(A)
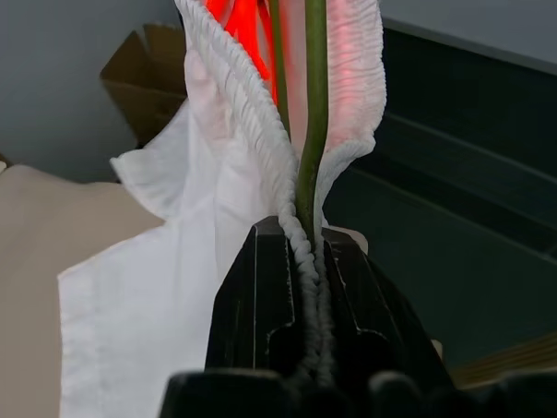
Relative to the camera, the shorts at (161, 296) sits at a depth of 32.7 centimetres.
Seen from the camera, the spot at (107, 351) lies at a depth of 32.9 centimetres.
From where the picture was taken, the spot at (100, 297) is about 35.2 centimetres away.
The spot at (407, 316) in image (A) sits 6.5 centimetres from the camera.
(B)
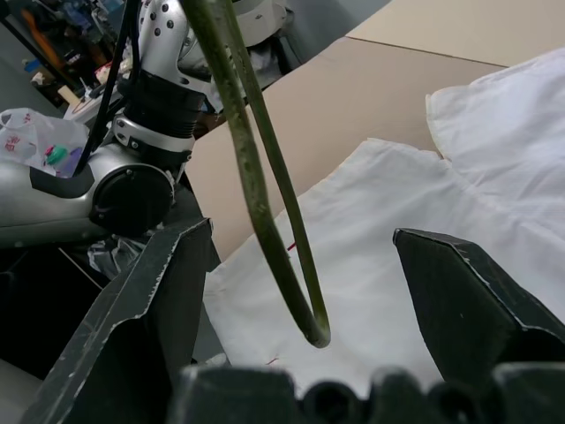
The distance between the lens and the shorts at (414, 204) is 31.5 centimetres.
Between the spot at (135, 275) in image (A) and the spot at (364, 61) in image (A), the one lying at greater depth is the spot at (135, 275) in image (A).
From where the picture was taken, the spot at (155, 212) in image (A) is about 38.5 centimetres away.
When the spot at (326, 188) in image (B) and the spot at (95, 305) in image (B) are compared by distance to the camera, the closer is the spot at (95, 305) in image (B).
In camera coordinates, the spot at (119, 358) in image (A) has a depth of 32.2 centimetres.
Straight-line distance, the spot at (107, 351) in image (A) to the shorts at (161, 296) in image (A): 7.3 centimetres.
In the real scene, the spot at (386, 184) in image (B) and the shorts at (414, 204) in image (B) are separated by 4.3 centimetres, point to point.
